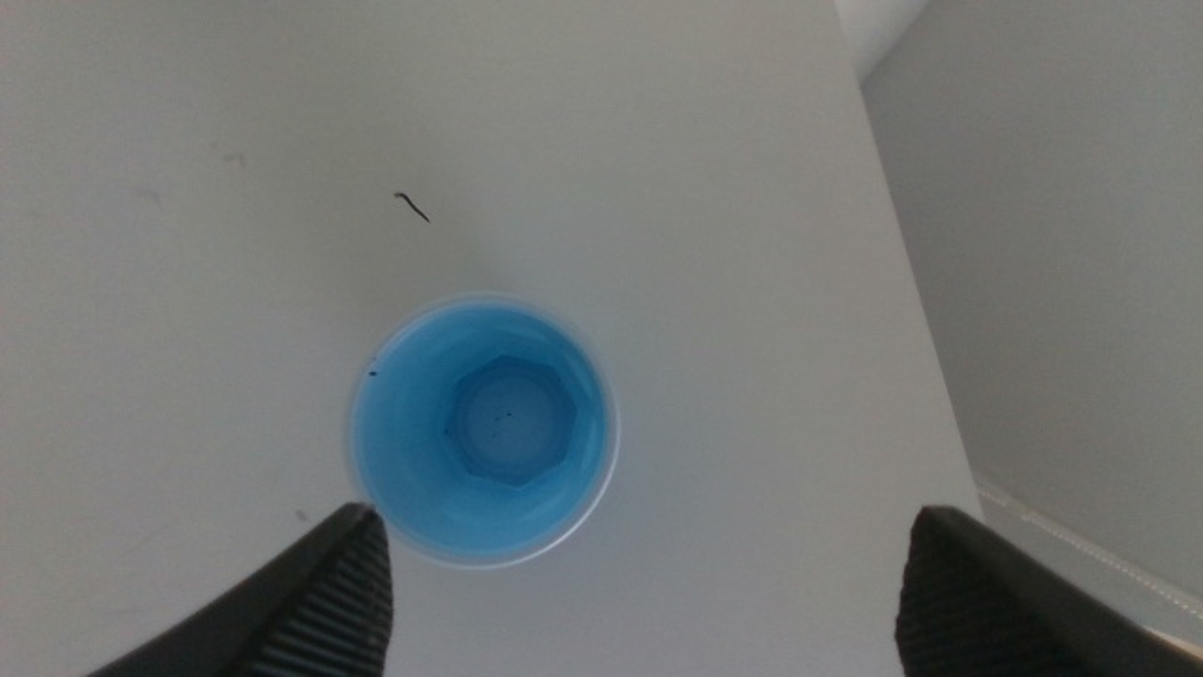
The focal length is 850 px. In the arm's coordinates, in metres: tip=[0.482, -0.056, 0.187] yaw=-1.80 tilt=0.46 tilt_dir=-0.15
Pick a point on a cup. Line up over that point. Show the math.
Cup: pixel (485, 431)
Where the gripper would land: (641, 480)
Offset right in the image ≈ -0.056 m
Offset up in the image ≈ 0.017 m
Image right, in the arm's axes = (cos(yaw), sin(yaw)) = (cos(-1.80), sin(-1.80)) = (-0.227, -0.974)
Image up, in the arm's axes = (-sin(yaw), cos(yaw)) = (0.974, -0.227)
Move = offset right * image right + offset up * image up = -0.056 * (-0.227, -0.974) + 0.017 * (0.974, -0.227) = (0.029, 0.051) m
Target = tip + move = (0.482, -0.056) + (0.029, 0.051) = (0.511, -0.005) m
Length of the move = sqrt(0.029^2 + 0.051^2) = 0.059 m
Lined up to begin with (within 0.02 m)? 0.059 >= 0.02, so no
